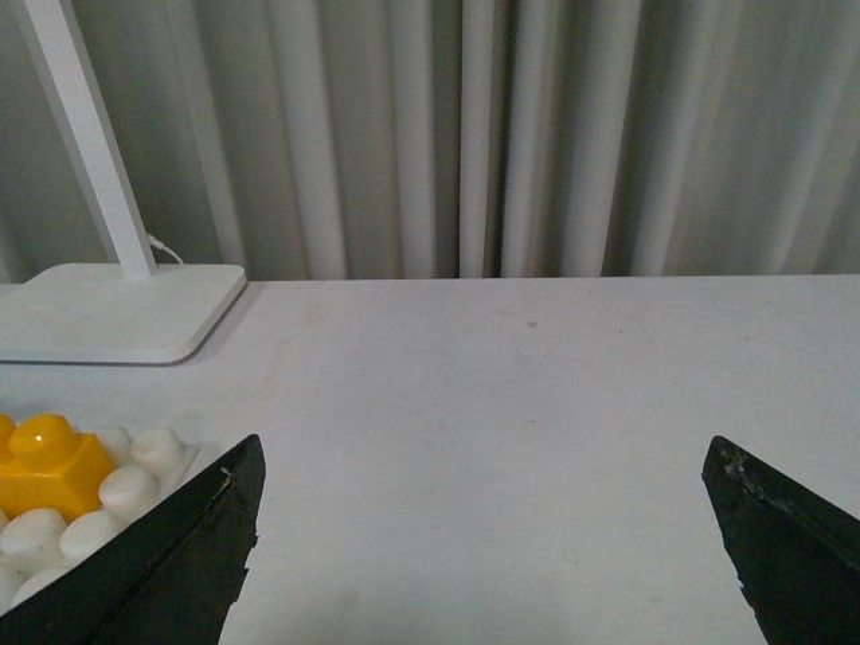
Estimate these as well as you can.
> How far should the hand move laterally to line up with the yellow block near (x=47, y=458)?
192 mm to the left.
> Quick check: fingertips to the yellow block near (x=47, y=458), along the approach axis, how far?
112 mm.
